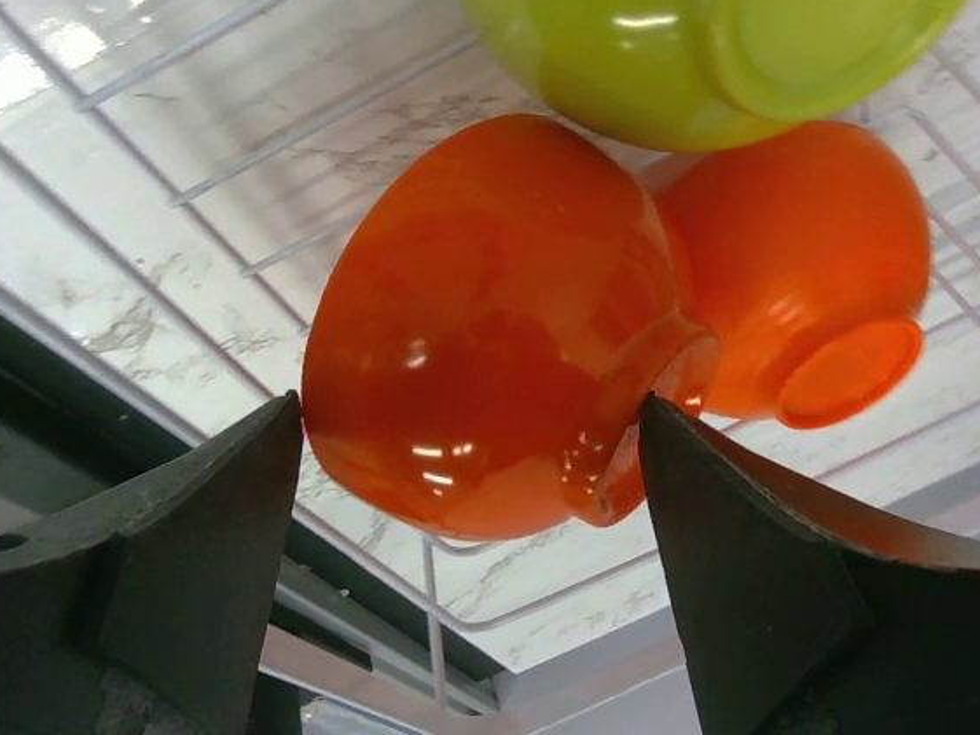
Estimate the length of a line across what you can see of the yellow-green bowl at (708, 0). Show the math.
Real size ≈ 8.4 cm
Edges: (476, 25), (947, 25)
Size in pixels = 947 - 476 = 471 px
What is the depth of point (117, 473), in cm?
26.9
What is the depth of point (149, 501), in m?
0.090
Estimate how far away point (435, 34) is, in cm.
18.3
